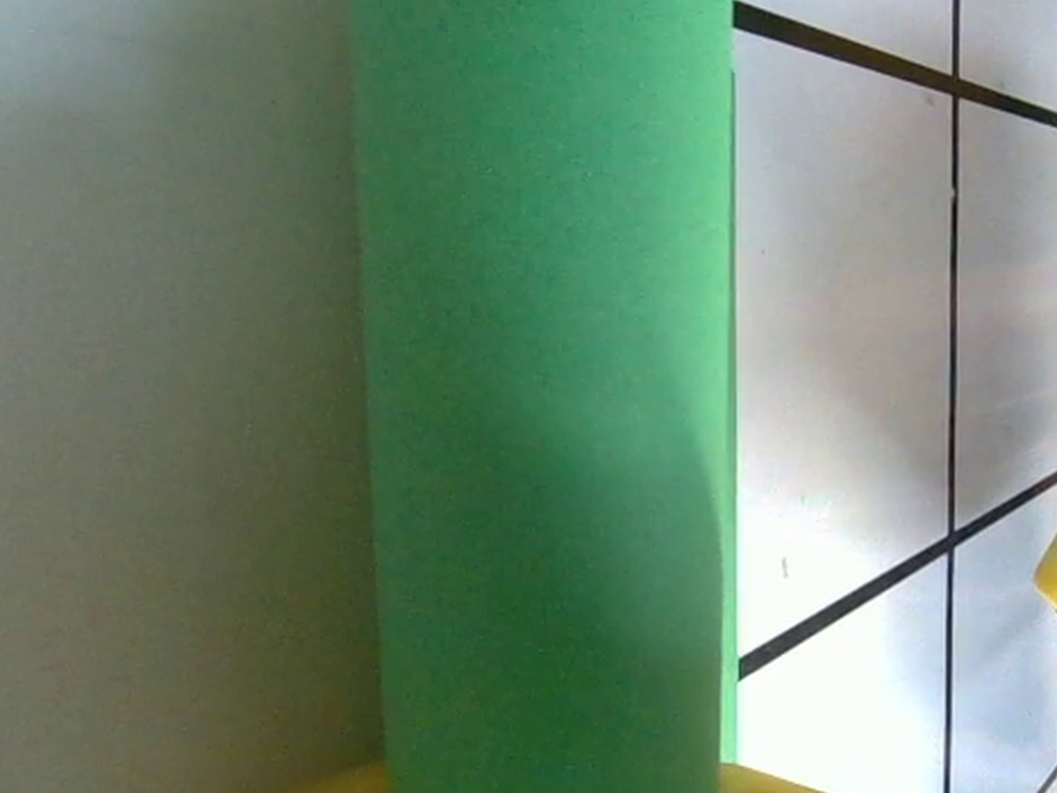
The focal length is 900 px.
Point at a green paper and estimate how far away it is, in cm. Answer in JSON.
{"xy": [546, 64], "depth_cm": 5.5}
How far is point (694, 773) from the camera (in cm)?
6.7
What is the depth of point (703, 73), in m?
0.06
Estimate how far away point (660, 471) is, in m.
0.06
